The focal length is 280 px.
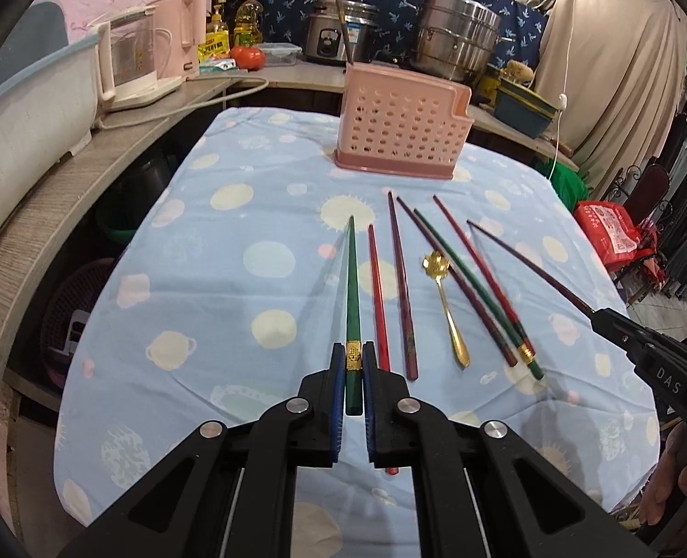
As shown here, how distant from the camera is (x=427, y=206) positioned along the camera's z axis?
0.34m

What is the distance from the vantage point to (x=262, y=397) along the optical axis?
0.18m

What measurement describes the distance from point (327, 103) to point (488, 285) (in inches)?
25.97

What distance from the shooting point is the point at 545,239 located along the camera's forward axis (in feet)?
1.14

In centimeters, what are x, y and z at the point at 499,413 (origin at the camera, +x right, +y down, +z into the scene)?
(12.6, 11.0, 18.6)

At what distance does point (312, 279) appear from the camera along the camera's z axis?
247mm

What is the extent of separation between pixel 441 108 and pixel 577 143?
1.27 meters

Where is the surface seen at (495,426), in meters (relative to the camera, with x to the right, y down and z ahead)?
(0.039, 0.039, 0.058)

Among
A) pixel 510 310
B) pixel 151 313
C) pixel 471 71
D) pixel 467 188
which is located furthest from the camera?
pixel 471 71

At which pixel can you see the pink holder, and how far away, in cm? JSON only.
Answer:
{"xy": [399, 126], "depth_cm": 32.8}

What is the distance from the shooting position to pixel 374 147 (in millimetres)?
352

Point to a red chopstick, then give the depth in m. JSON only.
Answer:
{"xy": [378, 296], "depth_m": 0.244}

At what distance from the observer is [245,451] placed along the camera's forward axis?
6.0 centimetres

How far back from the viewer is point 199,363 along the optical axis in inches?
7.29

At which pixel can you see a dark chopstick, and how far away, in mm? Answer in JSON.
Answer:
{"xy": [528, 263], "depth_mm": 305}

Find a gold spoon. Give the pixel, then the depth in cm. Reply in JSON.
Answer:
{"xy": [447, 310], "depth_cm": 24.6}

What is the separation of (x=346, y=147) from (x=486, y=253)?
226mm

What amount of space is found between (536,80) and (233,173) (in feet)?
4.18

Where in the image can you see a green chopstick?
(351, 292)

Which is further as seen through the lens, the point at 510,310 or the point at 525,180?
the point at 525,180

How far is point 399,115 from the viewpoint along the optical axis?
312 mm

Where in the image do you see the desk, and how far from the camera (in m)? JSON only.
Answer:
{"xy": [215, 301], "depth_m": 0.220}
